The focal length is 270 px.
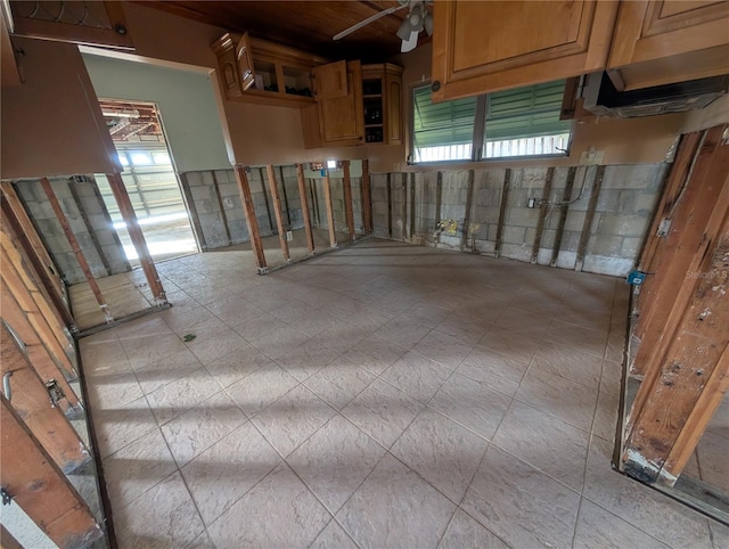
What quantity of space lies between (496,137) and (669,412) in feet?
10.6

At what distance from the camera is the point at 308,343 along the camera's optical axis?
2.19 m

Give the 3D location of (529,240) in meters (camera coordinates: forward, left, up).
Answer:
(3.41, -2.06, 0.42)

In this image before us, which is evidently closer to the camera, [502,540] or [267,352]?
[502,540]

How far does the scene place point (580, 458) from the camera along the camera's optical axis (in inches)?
49.3

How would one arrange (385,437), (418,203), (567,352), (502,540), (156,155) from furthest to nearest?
1. (156,155)
2. (418,203)
3. (567,352)
4. (385,437)
5. (502,540)

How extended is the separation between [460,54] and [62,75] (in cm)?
291

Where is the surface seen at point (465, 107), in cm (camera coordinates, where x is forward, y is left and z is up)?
(341, -126, 209)

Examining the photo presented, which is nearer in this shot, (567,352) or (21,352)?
(21,352)

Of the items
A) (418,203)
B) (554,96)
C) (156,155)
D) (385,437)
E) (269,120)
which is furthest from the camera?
(156,155)

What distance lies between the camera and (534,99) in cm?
296

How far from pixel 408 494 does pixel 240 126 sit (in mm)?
3651

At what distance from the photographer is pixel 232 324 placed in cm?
253

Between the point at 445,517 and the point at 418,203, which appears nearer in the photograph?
the point at 445,517

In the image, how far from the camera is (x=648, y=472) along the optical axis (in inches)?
44.2

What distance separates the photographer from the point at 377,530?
104cm

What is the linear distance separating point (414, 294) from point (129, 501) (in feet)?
7.93

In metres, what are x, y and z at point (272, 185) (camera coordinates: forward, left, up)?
(3.40, 1.14, 1.11)

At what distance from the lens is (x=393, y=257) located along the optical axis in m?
3.97

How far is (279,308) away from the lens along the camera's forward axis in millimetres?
2773

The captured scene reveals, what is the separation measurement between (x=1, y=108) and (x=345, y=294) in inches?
113

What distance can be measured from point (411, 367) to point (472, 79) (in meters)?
1.61

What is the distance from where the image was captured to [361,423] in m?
1.48
